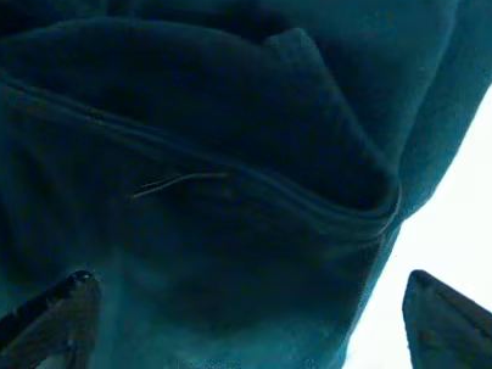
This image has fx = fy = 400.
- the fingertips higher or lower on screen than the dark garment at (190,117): lower
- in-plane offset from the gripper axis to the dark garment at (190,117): left: 1.3 cm / up: 3.3 cm
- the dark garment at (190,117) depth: 10.7 cm
